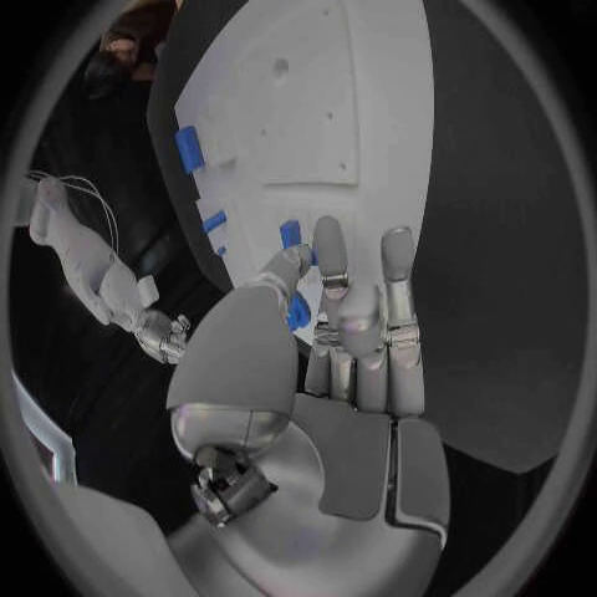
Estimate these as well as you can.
Query: Give me the depth of the point at (391, 158).
Result: 8.9 cm
Query: Checking: how far is the point at (225, 235) from my camera right now?
Result: 27.1 cm
Query: So which is further, the point at (352, 115) or the point at (304, 312)?
Result: The point at (304, 312)
Query: Please verify whether the lens is less than 17 cm from the point at (307, 143).
Result: Yes
Query: Tell me the distance from the viewpoint to the point at (179, 177).
Result: 32.4 cm
Query: How far back from the lens is the point at (442, 292)?
Result: 11.5 cm
Query: what is distance between the point at (391, 158) and the point at (352, 115)
Result: 3.4 cm
